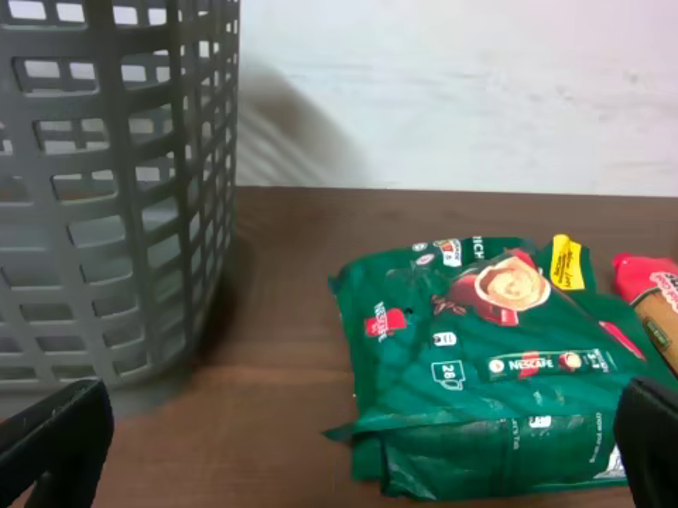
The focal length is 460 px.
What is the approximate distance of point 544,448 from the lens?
0.752 ft

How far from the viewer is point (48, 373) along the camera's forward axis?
248 millimetres

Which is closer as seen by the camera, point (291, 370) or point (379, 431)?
point (379, 431)

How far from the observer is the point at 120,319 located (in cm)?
23.4

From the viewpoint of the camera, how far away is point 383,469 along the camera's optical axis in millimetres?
242

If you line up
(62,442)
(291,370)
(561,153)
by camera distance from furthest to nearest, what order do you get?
(561,153) → (291,370) → (62,442)

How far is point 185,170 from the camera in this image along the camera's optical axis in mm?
232

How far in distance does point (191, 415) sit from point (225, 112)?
7.94 inches

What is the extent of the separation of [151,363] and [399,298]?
0.529 ft

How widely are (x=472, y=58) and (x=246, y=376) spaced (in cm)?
44.8

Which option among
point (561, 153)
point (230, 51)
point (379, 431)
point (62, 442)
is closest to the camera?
point (62, 442)

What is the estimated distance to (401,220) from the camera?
0.548 meters

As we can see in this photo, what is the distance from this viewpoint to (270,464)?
27.2cm

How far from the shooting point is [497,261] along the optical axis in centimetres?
33.1

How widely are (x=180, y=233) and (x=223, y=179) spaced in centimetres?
10.2

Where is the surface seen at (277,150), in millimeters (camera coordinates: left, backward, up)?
(79, -602, 135)

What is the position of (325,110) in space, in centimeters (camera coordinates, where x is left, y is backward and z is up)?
(1.6, -57.5, 17.9)

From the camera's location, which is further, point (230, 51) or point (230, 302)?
point (230, 302)

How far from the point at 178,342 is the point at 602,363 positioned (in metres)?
0.245

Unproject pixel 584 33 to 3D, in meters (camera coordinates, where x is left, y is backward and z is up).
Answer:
(-0.295, -0.526, 0.266)

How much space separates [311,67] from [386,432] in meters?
0.447

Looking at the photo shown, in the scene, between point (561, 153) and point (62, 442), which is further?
point (561, 153)

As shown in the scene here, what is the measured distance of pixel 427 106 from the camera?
57.3cm
